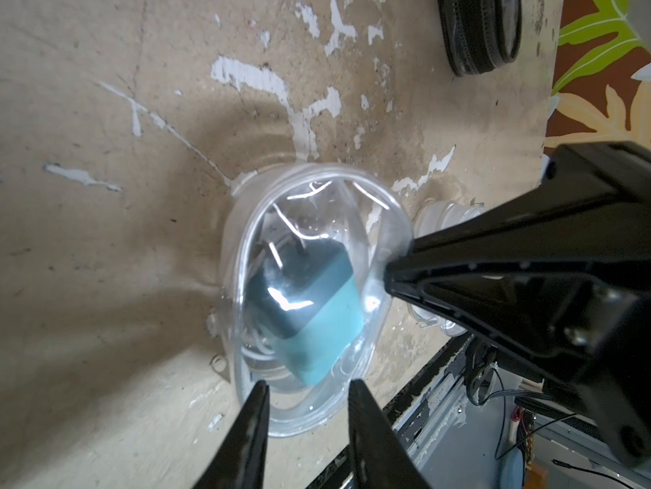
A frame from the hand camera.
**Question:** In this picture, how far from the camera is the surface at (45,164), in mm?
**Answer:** roughly 72 millimeters

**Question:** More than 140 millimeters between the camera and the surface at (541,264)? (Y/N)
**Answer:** N

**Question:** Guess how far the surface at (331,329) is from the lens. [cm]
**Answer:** roughly 11.1 centimeters

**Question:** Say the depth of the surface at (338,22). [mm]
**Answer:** roughly 141 millimeters

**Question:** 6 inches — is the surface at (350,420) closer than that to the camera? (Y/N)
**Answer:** Y

